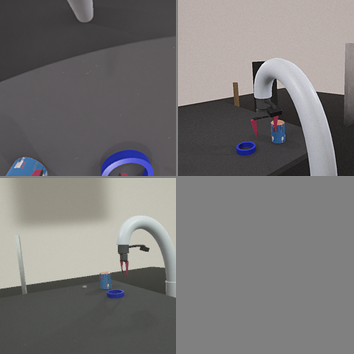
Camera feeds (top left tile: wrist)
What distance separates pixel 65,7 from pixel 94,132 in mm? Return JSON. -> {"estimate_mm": 771}
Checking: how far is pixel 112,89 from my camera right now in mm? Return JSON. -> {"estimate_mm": 236}
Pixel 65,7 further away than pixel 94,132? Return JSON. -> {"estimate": true}
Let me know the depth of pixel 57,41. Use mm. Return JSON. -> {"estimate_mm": 852}
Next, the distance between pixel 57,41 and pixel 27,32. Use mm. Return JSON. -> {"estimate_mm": 185}
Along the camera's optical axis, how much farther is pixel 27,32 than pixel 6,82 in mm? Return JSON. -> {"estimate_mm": 605}
